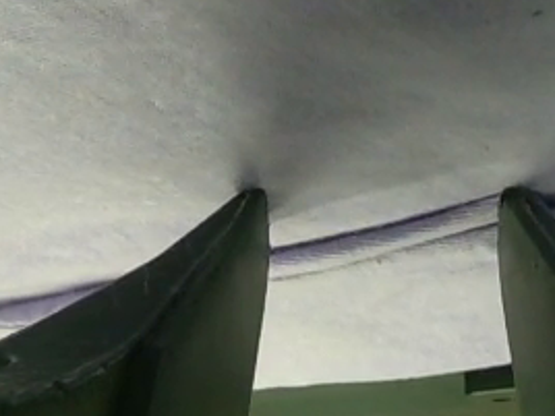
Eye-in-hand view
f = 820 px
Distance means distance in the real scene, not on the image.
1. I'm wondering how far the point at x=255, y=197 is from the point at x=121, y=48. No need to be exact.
roughly 42 millimetres
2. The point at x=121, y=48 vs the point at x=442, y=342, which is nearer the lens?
the point at x=121, y=48
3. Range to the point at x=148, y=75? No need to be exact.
roughly 111 millimetres
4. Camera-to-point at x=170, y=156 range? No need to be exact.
roughly 133 millimetres
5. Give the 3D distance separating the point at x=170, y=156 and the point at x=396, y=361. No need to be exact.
roughly 129 millimetres
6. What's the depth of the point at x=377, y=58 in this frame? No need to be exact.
roughly 102 millimetres
